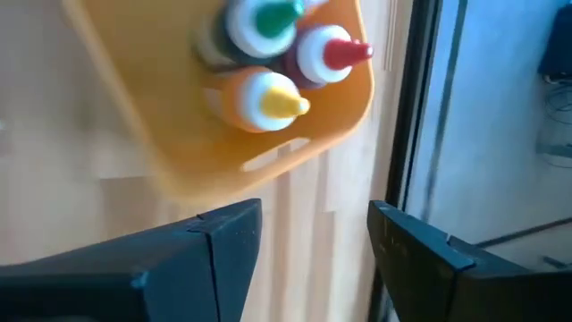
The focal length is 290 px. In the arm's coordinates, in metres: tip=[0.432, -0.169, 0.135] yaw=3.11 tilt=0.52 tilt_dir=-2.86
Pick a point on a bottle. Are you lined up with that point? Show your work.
Bottle: at (253, 97)
Spot straight below the gripper: (224, 155)
Offset right in the image ≈ -0.005 m, ignoring height (the point only appears right of the landing spot because of the viewpoint)
Offset up in the image ≈ 0.042 m
Image right, in the arm's axes = (cos(yaw), sin(yaw)) = (cos(3.11), sin(3.11)) = (-1.000, 0.032)
Image up, in the arm's axes = (-sin(yaw), cos(yaw)) = (-0.032, -1.000)
Move = offset right * image right + offset up * image up = -0.005 * (-1.000, 0.032) + 0.042 * (-0.032, -1.000) = (0.004, -0.042) m
Target = tip + move = (0.432, -0.169) + (0.004, -0.042) = (0.436, -0.211) m
Length of the move = sqrt(0.004^2 + (-0.042)^2) = 0.042 m
Lined up (within 0.02 m)? 0.042 >= 0.02, so no
